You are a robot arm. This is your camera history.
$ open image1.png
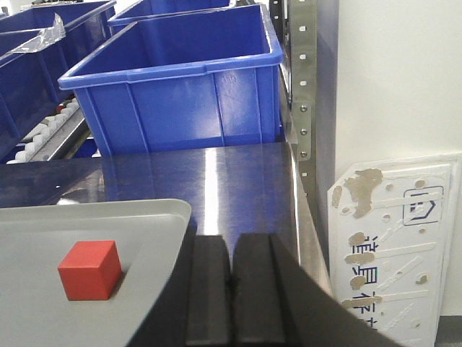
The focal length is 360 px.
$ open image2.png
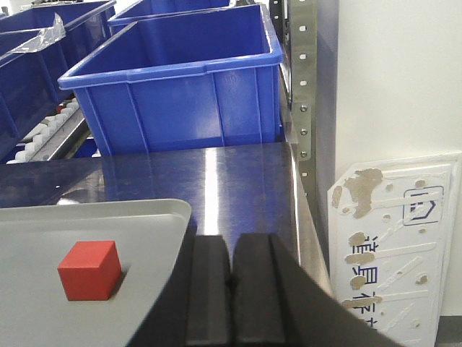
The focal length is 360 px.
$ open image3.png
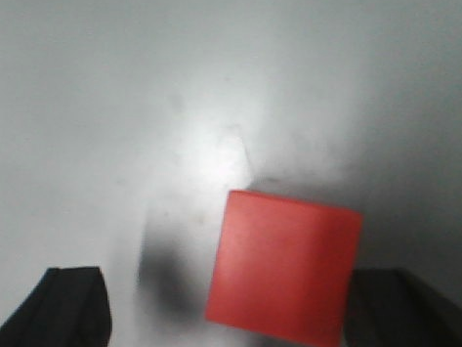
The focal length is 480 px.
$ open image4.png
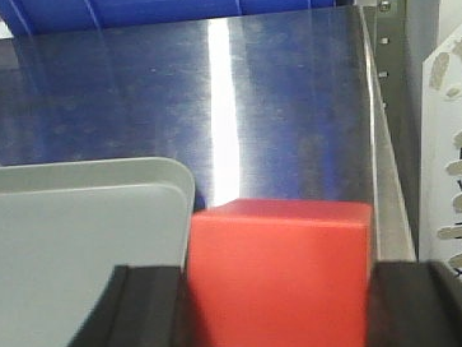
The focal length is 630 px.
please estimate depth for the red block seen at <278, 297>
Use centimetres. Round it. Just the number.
11
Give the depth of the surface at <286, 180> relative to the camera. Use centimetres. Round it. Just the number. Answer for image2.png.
47
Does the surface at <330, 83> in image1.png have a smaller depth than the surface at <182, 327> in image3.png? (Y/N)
N
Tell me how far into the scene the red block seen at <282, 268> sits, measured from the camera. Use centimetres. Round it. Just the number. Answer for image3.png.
13
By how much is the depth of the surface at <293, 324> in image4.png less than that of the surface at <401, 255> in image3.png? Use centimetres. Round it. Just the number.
5
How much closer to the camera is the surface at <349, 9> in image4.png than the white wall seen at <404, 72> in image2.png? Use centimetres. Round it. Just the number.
21
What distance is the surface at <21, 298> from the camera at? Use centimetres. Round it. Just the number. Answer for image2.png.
33
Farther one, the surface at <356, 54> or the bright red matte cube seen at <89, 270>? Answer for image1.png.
surface at <356, 54>
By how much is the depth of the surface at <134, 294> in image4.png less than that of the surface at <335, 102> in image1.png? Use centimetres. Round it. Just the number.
68
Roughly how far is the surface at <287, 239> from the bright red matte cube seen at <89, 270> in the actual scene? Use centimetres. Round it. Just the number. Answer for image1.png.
19
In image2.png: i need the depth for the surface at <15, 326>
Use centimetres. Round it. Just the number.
30
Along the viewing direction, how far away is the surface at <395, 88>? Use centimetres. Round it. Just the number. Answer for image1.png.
78
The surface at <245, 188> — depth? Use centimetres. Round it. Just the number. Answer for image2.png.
47
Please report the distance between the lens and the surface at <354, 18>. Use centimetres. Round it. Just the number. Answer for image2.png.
72
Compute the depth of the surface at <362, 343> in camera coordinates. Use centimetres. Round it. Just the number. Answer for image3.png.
10
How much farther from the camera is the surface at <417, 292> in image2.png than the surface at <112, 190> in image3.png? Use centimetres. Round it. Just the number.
79
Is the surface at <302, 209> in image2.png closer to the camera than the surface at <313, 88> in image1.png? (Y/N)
Y
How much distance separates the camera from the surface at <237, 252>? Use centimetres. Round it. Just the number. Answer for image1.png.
10
